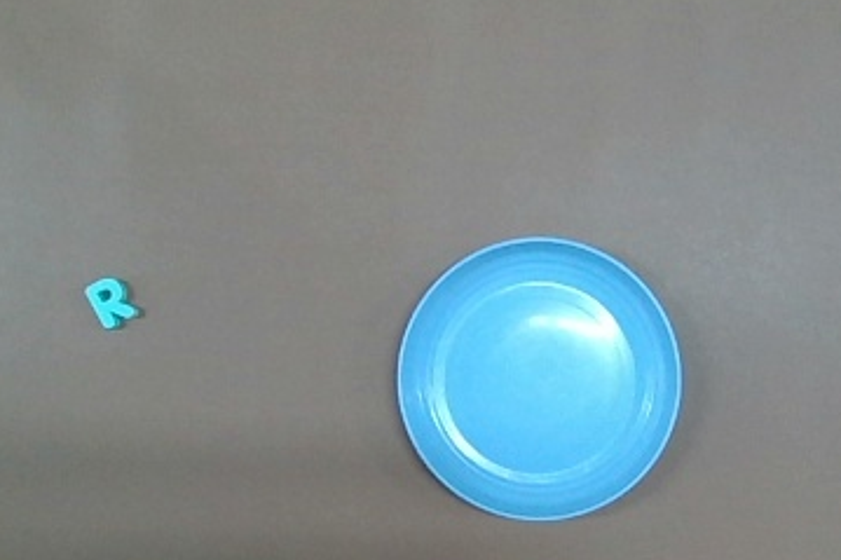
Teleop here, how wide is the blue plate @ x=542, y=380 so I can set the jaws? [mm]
Approximately 195 mm.
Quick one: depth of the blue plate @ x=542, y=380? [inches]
About 25 in from the camera.
